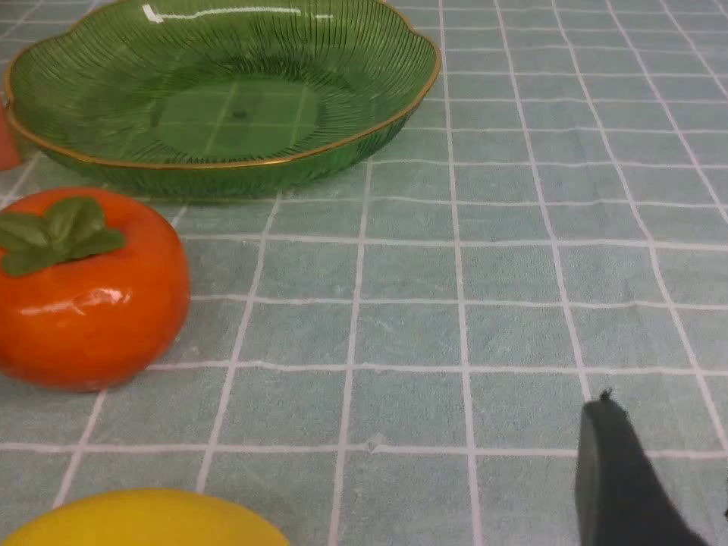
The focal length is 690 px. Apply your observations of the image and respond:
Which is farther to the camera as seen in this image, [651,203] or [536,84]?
[536,84]

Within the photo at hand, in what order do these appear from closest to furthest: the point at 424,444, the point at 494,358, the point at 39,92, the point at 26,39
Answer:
1. the point at 424,444
2. the point at 494,358
3. the point at 39,92
4. the point at 26,39

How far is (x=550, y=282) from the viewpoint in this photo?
32.3 centimetres

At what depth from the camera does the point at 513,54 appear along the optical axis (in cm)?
51.8

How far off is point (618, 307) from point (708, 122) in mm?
201

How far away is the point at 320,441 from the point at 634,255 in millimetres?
184

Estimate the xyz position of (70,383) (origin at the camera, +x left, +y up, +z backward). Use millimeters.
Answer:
(106, -40, -259)

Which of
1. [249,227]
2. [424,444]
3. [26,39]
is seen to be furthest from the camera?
[26,39]

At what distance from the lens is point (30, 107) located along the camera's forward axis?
397 mm

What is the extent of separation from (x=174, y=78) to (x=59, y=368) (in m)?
0.285

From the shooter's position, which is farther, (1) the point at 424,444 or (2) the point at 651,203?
(2) the point at 651,203

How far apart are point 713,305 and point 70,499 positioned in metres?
0.277

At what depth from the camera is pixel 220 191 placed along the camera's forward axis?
360 mm

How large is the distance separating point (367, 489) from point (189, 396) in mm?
84

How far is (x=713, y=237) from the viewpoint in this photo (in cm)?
34.5

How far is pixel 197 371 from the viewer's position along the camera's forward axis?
0.948 ft

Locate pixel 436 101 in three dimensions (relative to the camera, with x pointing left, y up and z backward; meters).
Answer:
(-0.049, 0.115, -0.463)

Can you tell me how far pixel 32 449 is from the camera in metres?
0.263

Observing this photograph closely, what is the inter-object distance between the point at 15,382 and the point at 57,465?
0.049 metres

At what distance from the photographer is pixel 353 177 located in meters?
0.394

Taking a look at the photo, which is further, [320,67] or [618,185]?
[320,67]

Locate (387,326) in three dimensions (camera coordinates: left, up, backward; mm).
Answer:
(-10, -24, -304)

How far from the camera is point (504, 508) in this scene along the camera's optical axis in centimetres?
23.5
